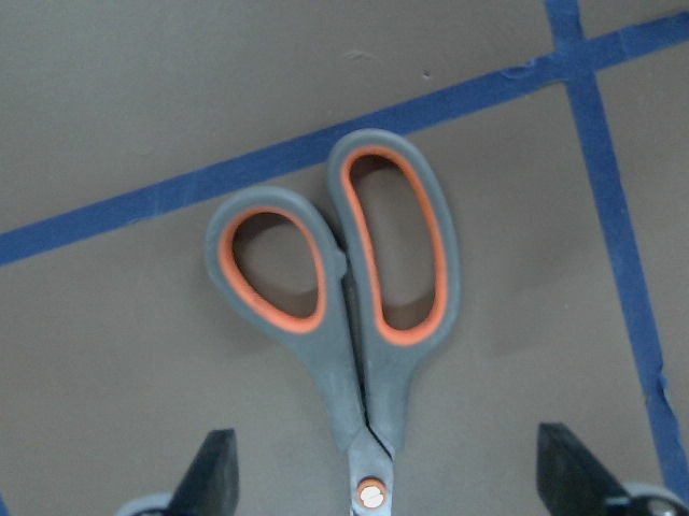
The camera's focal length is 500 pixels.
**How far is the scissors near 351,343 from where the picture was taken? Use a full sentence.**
Looking through the camera, the scissors near 351,343 is about 16.5cm away.

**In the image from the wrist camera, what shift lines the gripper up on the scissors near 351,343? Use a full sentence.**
Depth aside, aligning with the scissors near 351,343 needs a move of 1.0cm left and 2.9cm up.

